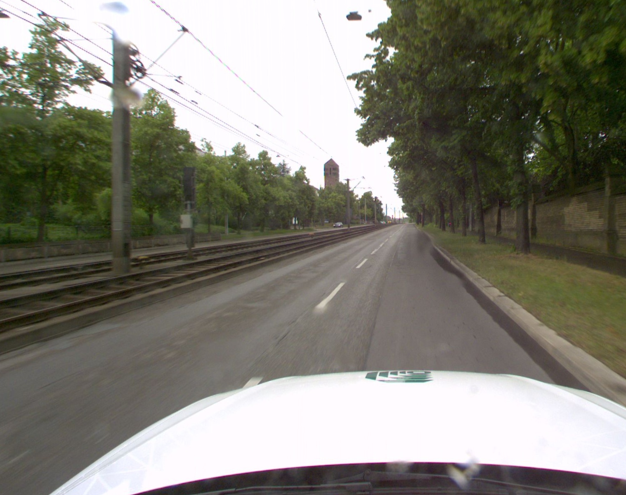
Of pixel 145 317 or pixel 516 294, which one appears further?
pixel 145 317

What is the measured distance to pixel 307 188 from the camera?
7572 centimetres

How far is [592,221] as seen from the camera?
13879 millimetres

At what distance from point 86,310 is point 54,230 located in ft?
106

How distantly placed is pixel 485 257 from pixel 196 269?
9341 millimetres

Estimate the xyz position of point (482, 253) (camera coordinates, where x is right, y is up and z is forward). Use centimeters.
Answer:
(615, -25, 1360)

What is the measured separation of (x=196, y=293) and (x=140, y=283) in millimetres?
3070

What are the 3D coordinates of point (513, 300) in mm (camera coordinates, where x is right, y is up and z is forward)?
(3415, -917, 6365)

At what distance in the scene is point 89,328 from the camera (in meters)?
6.51

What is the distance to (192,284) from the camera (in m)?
9.50

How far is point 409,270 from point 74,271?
35.1ft

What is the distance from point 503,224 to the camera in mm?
28399

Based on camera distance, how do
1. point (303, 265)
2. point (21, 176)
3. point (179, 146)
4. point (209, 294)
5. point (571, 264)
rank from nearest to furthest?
point (209, 294) < point (571, 264) < point (303, 265) < point (21, 176) < point (179, 146)

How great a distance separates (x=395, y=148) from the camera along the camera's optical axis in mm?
26600

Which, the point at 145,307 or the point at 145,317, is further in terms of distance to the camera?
the point at 145,307

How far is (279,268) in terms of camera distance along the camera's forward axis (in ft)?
43.4

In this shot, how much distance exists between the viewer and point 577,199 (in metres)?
15.2

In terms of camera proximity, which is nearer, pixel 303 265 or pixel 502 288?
pixel 502 288

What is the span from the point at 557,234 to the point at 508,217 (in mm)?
9773

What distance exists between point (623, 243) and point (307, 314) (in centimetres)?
1152

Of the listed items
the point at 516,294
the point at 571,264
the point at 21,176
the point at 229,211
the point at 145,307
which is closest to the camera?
the point at 516,294

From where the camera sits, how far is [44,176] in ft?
81.1

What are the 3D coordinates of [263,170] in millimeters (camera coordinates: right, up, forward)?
(-6679, 11108, 60271)
